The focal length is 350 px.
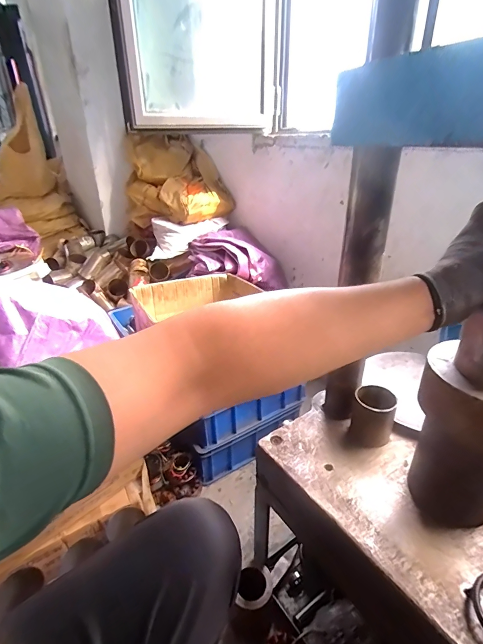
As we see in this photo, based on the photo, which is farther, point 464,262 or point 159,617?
point 159,617

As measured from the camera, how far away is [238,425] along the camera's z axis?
40.65 inches

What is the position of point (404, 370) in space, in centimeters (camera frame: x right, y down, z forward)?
(35.9, 10.7, 77.9)

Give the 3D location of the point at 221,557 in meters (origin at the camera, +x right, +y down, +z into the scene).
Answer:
(-0.025, 0.293, 0.440)

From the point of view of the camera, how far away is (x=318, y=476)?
567mm

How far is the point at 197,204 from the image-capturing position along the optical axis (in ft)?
5.148

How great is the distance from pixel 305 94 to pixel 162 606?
1.888 metres

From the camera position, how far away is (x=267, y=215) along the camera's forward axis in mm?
1553

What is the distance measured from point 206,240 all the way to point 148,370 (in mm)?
1263

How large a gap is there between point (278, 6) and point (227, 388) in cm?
157.1

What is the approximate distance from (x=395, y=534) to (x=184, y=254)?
1.344 metres

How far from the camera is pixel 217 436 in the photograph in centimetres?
99.5

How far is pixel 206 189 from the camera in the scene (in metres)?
1.756

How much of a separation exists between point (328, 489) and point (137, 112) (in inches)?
48.91

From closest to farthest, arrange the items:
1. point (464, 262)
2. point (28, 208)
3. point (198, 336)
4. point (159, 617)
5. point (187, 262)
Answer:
point (198, 336)
point (464, 262)
point (159, 617)
point (187, 262)
point (28, 208)

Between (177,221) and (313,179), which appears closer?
(313,179)

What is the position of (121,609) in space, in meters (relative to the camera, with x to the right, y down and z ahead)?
(-0.138, 0.332, 0.408)

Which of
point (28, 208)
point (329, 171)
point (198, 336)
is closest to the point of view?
point (198, 336)

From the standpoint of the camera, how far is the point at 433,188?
100.2 cm

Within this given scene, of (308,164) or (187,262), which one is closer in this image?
(308,164)

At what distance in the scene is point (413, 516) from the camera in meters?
0.509

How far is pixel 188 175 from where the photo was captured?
1.719m

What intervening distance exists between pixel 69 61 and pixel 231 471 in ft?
7.024
